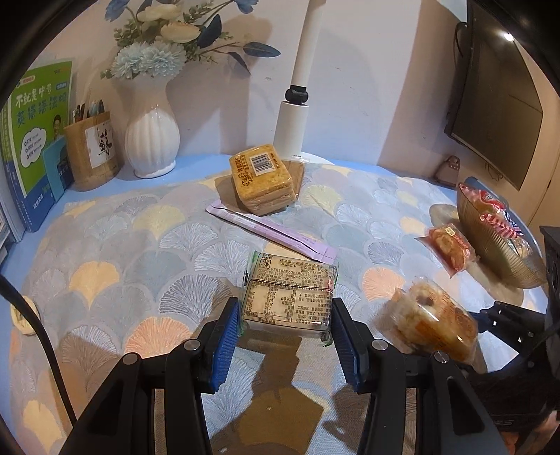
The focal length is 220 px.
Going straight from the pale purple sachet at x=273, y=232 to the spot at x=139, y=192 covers 7.3 inches.
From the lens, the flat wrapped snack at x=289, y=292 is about 4.4 inches away.
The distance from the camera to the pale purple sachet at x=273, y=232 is 8.4 inches.
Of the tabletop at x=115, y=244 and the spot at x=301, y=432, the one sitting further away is the tabletop at x=115, y=244.
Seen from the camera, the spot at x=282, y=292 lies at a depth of 4.4 inches.
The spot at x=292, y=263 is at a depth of 5.0 inches.
